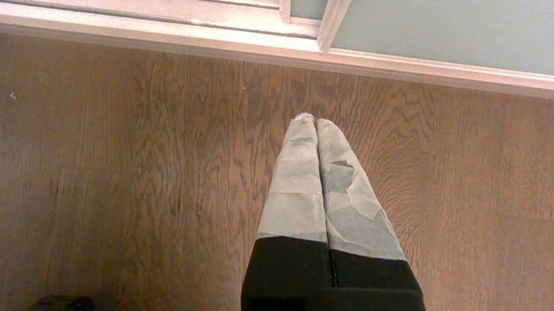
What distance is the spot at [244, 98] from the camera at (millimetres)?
574 mm
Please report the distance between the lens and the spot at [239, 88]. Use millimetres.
573 mm
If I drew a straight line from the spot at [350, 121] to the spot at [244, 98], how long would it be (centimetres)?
18.8 cm
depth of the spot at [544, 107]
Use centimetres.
58.2 cm
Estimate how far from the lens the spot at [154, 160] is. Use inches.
22.6 in
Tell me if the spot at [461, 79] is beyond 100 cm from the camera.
No
